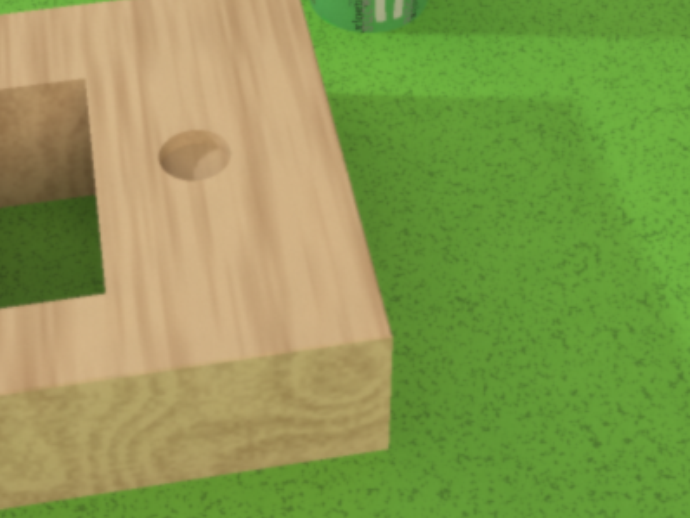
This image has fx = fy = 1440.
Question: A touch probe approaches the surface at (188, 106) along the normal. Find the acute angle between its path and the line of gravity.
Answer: 0 degrees.

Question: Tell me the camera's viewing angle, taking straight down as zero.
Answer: 41 degrees.

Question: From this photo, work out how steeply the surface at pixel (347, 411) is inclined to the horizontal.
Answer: 90 degrees.

